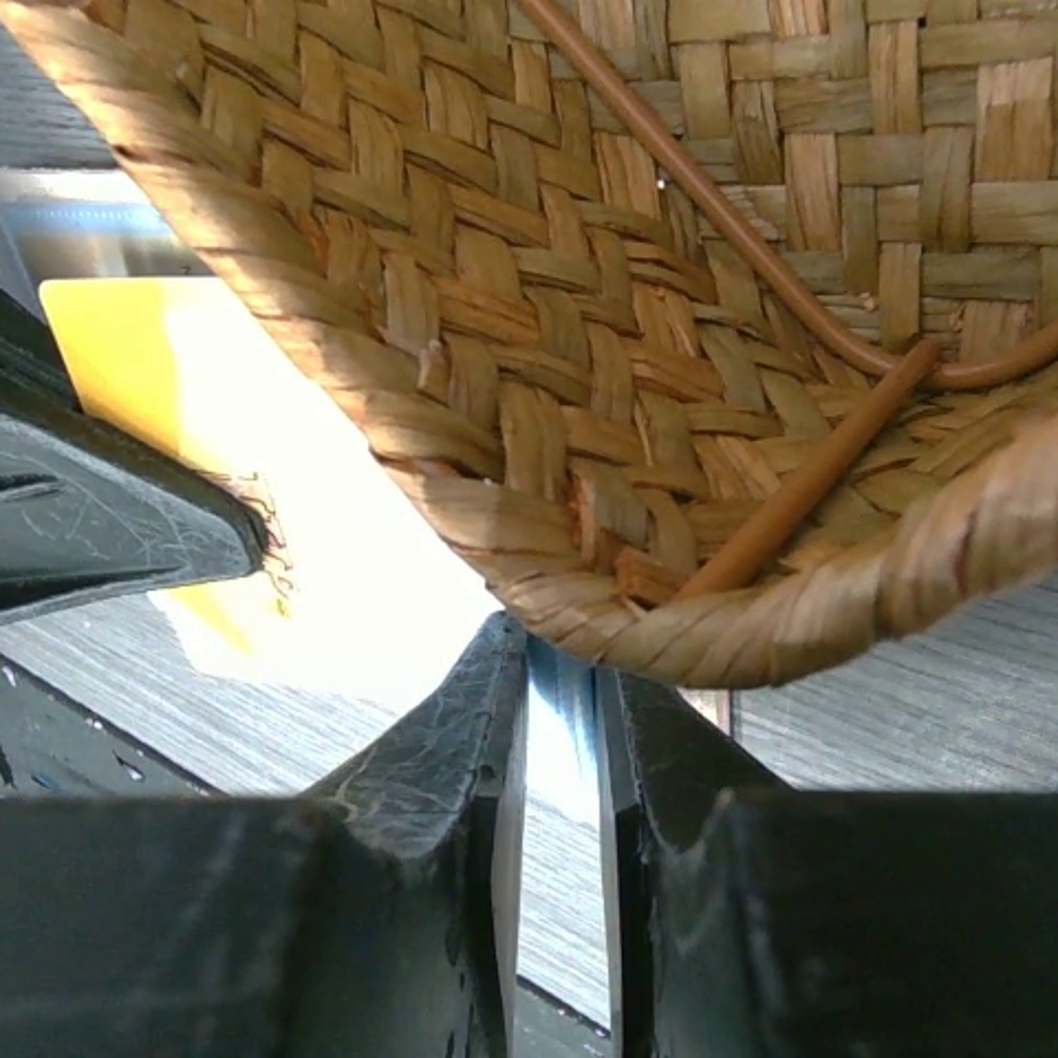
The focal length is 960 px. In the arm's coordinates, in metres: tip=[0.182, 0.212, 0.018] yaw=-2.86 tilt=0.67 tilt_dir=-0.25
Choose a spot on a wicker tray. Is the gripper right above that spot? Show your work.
Wicker tray: at (959, 148)
Spot straight below the gripper: (598, 610)
Offset right in the picture ≈ 0.043 m
Offset up in the picture ≈ 0.077 m
Picture right, in the arm's axes = (cos(yaw), sin(yaw)) = (cos(-2.86), sin(-2.86)) = (-0.961, -0.278)
Picture up, in the arm's axes = (-sin(yaw), cos(yaw)) = (0.278, -0.961)
Move = offset right * picture right + offset up * picture up = 0.043 * (-0.961, -0.278) + 0.077 * (0.278, -0.961) = (-0.020, -0.086) m
Target = tip + move = (0.182, 0.212) + (-0.020, -0.086) = (0.162, 0.126) m
Distance to move = sqrt((-0.020)^2 + (-0.086)^2) = 0.088 m
Lined up (within 0.02 m)? 0.088 >= 0.02, so no
